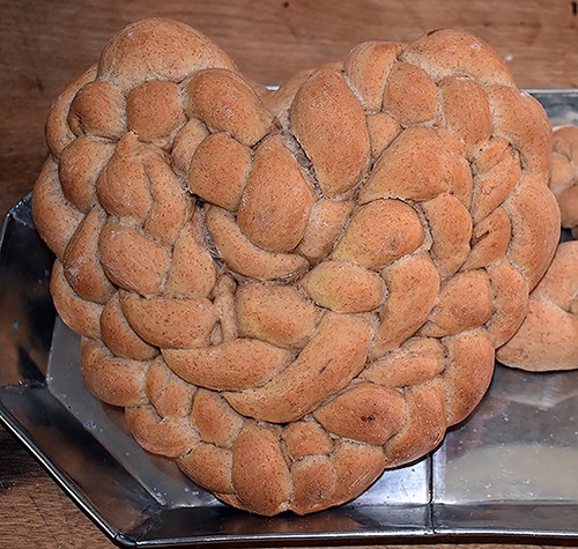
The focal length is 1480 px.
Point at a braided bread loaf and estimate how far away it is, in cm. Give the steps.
Location: (293, 251)
Edge pixels: (52, 279), (556, 228)
Span in pixels = √((556 - 52)² + (279 - 228)²) = 507 px
True span ≈ 29.0 cm
Distance = focal length · true span / span in pixels = 1480 · 29.0 / 507 = 84.7 cm
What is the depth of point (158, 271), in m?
0.835
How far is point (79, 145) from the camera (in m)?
0.868
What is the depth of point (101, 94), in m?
0.866
